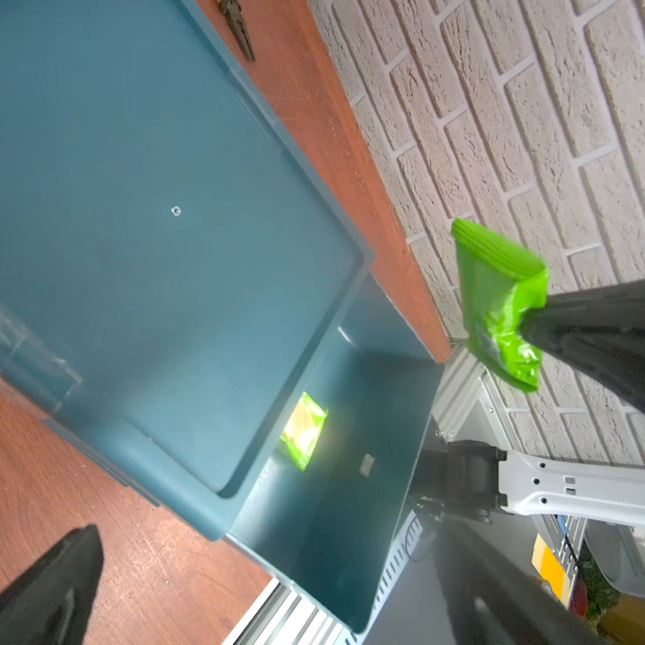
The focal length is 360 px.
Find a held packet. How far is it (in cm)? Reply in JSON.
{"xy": [495, 301], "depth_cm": 15.6}
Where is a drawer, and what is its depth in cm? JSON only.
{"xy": [356, 518], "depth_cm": 24.3}
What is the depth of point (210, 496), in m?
0.15
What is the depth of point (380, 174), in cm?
69.9
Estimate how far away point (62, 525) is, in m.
0.31
